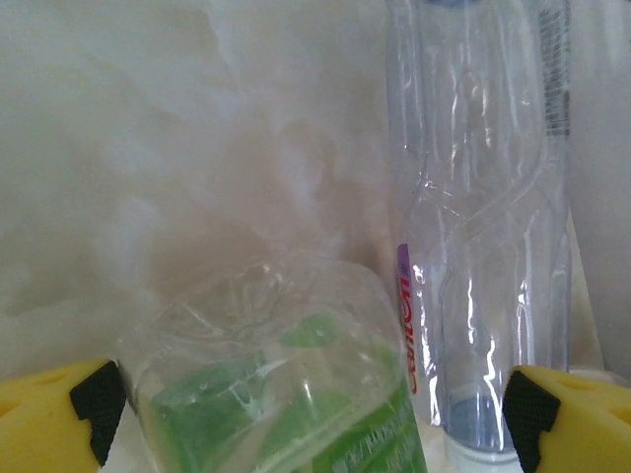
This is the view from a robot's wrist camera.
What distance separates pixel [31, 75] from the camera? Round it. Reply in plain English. That's 9 cm.
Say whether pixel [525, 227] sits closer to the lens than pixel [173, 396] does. no
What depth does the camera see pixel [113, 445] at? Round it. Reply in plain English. Roughly 11 cm from the viewpoint.
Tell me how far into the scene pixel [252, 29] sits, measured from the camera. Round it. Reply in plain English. Looks like 12 cm.
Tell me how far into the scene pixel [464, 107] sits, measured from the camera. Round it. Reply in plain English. I'd say 12 cm.
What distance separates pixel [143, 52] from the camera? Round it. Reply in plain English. Depth: 10 cm.
